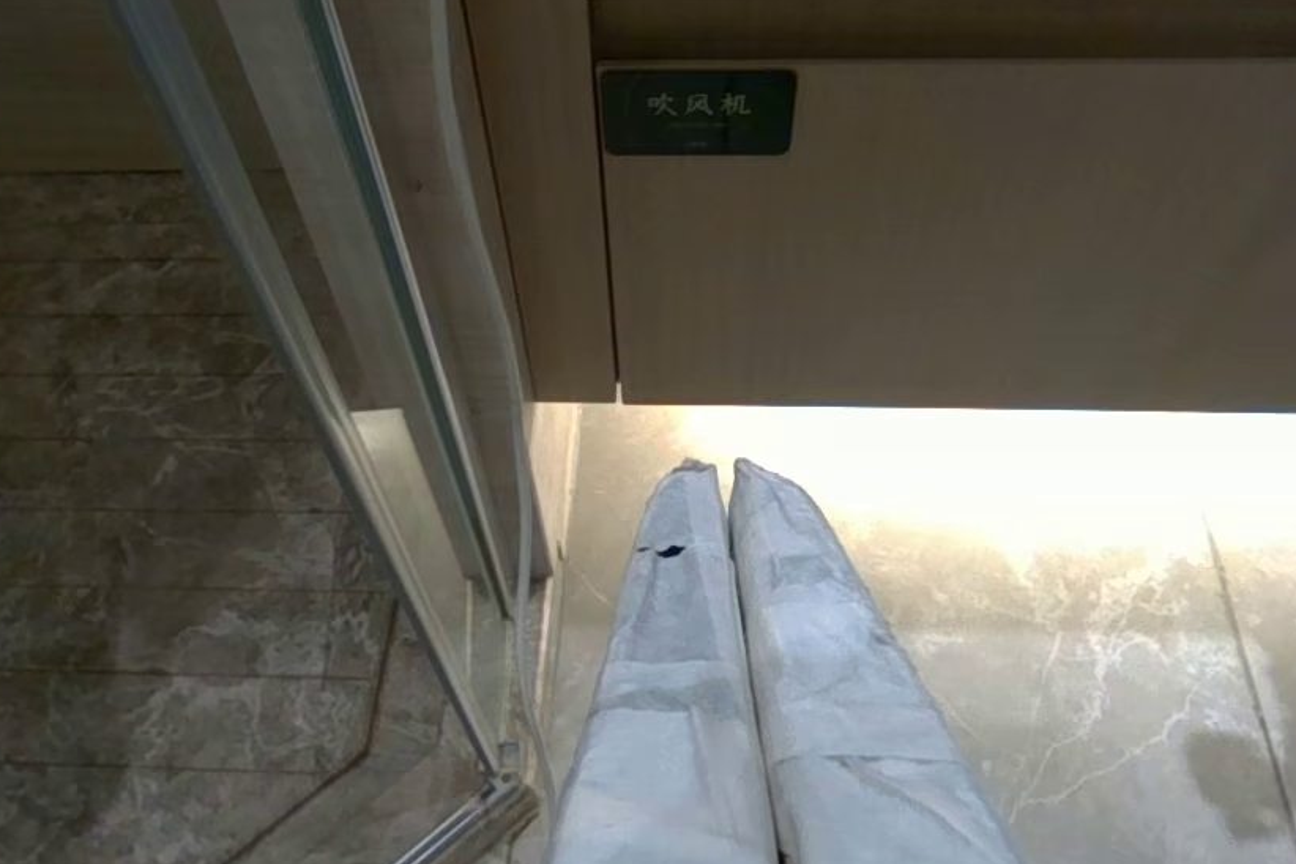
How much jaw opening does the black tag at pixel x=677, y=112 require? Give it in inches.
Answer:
That'd be about 1.7 in.
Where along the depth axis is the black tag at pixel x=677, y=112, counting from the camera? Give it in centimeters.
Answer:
The depth is 55.0 cm.
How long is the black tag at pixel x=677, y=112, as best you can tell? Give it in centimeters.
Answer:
10.1 cm, roughly.
